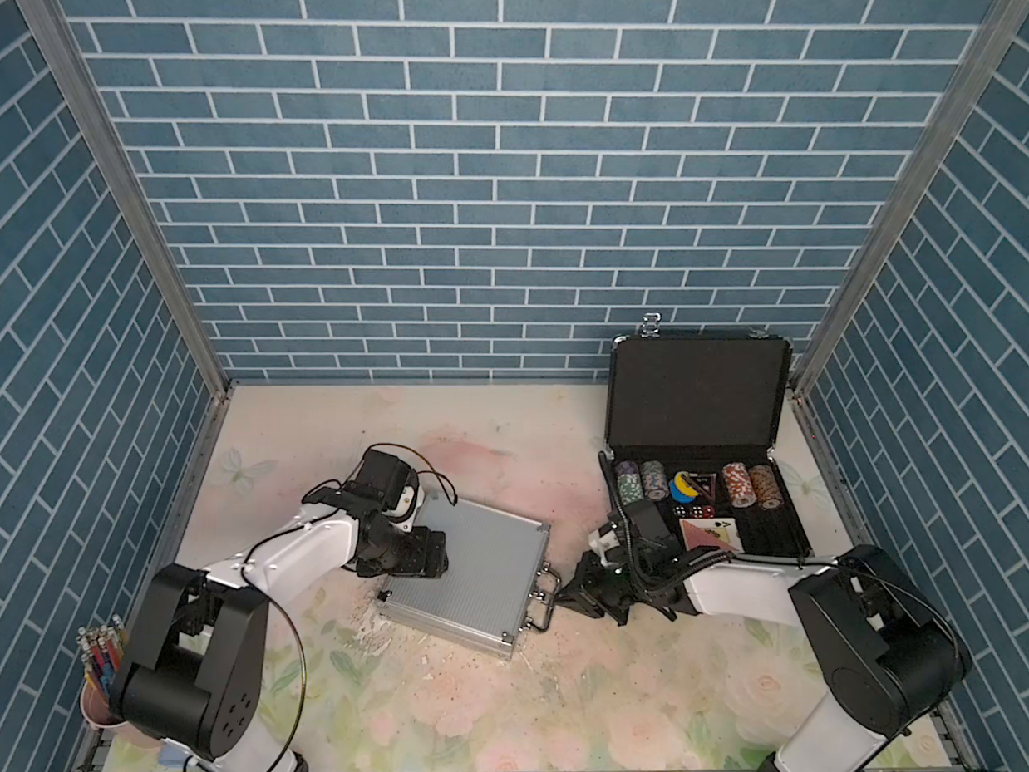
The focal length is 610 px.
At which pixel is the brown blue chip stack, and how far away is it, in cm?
(768, 493), 102.2 cm
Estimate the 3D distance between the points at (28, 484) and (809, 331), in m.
1.293
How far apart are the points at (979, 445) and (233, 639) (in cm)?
94.0
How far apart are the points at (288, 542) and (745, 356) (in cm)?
80.0
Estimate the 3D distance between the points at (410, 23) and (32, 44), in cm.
47.4
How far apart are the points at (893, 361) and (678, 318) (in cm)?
35.4
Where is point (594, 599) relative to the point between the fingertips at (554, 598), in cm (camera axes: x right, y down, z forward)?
4.5, -2.2, -8.9
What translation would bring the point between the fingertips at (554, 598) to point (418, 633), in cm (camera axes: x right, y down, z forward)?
-20.4, 4.6, -2.0
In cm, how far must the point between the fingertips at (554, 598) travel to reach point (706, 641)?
23.1
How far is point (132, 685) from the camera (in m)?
0.463
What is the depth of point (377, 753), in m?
0.804
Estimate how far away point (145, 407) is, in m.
1.015
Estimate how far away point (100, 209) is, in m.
0.895
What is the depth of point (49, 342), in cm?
78.7
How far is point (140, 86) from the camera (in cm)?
84.3
